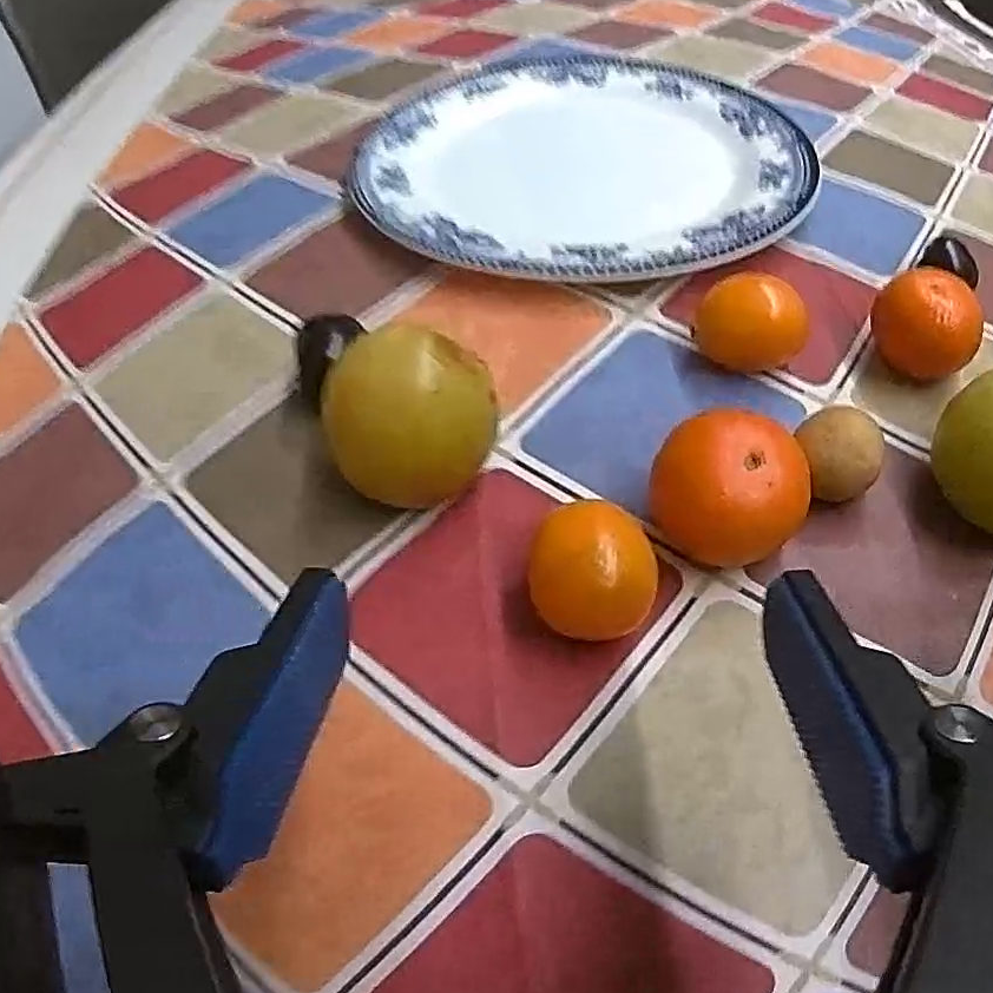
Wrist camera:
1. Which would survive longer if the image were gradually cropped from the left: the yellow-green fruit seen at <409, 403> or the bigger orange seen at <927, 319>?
the bigger orange
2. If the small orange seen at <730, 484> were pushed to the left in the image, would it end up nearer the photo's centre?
yes
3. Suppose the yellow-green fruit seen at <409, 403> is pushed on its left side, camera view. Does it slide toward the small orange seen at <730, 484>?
yes
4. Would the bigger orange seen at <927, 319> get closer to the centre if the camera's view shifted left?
no
